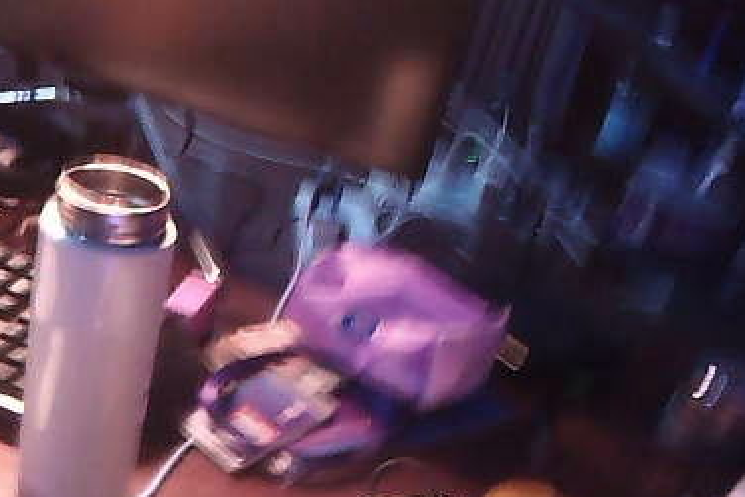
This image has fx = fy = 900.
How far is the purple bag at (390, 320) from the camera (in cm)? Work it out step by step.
True span ~ 15.0 cm
Edges: (300, 279), (489, 366)
Apparent span = sqrt((489 - 300)**2 + (366 - 279)**2) = 208 px
Distance = focal length * true span / apparent span = 900 * 15.0 / 208 = 64.9 cm
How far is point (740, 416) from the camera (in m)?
0.667
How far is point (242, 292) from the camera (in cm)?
79.0
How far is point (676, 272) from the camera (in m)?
1.004
